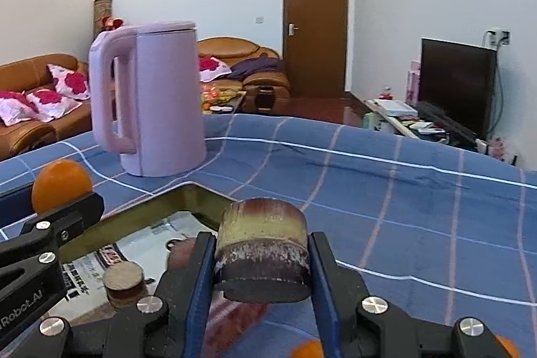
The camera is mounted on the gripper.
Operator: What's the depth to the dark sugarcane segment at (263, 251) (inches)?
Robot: 3.9 in
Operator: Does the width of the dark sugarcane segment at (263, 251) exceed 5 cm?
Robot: No
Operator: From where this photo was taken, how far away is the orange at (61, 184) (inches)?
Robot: 6.2 in
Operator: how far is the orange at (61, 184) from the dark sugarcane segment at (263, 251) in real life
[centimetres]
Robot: 12.4 cm
